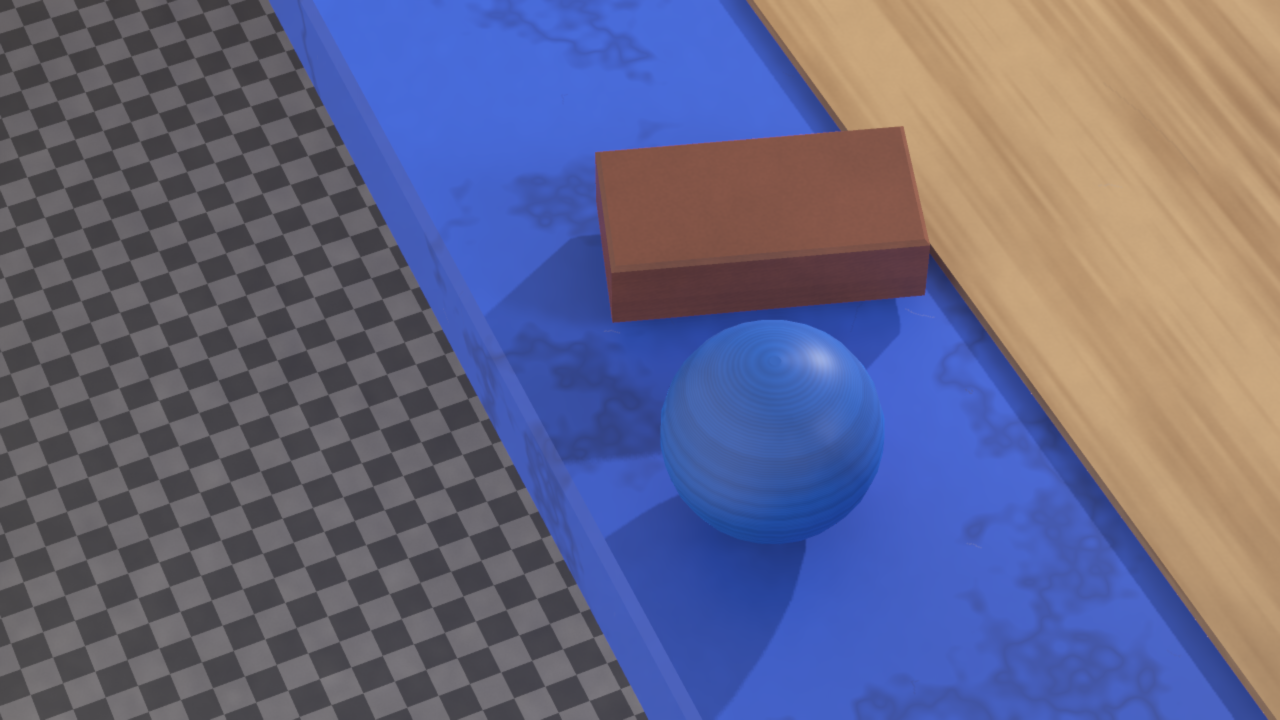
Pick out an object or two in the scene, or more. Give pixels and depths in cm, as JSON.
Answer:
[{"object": "block", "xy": [760, 224], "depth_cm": 57.8}]

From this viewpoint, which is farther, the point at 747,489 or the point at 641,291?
the point at 641,291

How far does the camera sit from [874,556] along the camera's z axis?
0.554m

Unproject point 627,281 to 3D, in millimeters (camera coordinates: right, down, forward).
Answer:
(-2, -15, 575)

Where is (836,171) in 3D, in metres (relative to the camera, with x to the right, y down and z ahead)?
(0.037, -0.036, 0.587)

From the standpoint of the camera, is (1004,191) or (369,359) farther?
(369,359)

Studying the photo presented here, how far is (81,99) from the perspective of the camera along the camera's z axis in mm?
1645

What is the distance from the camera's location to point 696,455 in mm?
533

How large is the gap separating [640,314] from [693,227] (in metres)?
0.020

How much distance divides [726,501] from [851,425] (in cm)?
2.5

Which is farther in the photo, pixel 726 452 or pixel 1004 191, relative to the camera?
pixel 1004 191

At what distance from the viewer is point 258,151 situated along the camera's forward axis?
1620 mm

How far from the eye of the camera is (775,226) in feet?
1.897

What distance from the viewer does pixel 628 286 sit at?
57.6 centimetres

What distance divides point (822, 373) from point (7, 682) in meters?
0.949

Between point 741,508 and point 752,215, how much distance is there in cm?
7.1

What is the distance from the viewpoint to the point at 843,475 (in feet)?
1.746

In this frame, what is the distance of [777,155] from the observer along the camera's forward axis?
0.589 metres
